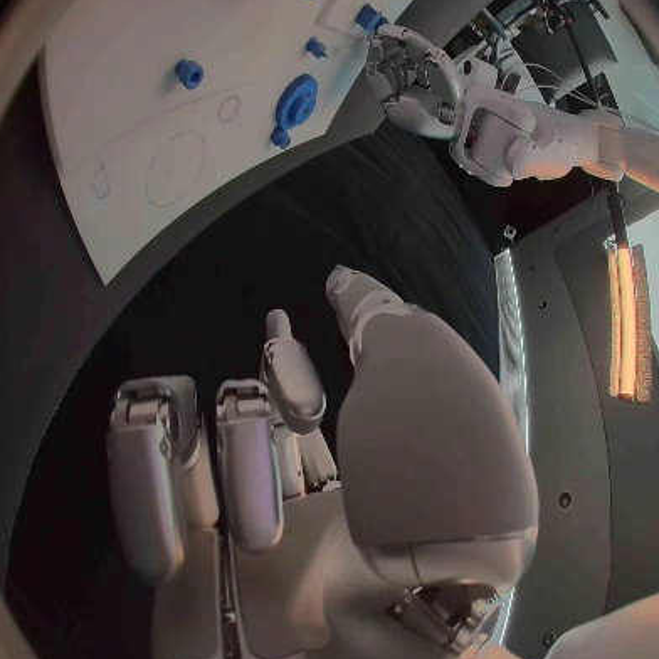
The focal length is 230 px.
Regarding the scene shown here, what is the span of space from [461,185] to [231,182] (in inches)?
118.09

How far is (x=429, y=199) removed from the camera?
1610 mm

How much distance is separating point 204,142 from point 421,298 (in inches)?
42.16

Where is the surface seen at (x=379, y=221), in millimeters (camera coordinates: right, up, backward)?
(234, 424, -1043)

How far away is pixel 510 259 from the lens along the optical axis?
2.22m

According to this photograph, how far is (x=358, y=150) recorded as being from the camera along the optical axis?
116.3 centimetres

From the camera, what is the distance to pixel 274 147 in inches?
11.13

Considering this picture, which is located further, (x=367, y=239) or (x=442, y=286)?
(x=442, y=286)

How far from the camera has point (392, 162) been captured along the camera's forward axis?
1.41m

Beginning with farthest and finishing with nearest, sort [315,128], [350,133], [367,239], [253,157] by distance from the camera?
[367,239], [350,133], [315,128], [253,157]

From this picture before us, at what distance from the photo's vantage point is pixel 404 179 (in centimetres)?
142.5

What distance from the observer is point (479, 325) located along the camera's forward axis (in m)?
1.51

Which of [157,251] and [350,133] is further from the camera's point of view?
[350,133]

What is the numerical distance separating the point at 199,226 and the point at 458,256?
6.020 ft

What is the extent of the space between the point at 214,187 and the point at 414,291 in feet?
3.23

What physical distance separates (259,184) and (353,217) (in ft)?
2.11

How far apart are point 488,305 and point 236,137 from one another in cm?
224.0

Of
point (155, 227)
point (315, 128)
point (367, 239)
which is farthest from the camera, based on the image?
point (367, 239)

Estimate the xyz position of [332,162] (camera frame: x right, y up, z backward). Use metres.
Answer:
(0.005, 0.623, -0.959)

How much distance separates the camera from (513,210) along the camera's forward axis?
2.16 meters

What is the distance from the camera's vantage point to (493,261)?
247.5cm

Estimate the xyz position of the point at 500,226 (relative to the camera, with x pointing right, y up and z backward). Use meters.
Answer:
(2.157, 1.126, -2.318)

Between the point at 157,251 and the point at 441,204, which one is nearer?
the point at 157,251
